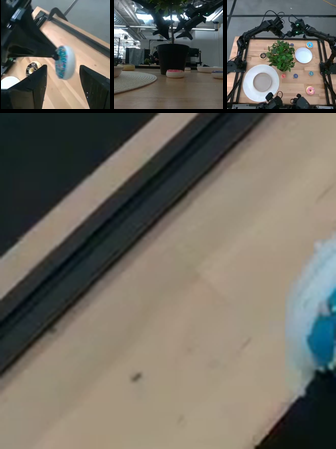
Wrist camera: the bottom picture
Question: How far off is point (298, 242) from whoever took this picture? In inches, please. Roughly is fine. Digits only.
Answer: 12

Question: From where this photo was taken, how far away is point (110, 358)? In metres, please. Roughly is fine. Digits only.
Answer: 0.30

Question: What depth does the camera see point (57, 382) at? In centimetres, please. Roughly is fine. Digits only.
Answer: 30

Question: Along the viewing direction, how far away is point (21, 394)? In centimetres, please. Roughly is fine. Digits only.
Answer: 30

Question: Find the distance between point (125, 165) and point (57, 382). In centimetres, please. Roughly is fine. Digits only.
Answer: 10

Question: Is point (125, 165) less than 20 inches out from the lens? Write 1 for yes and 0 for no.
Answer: 1

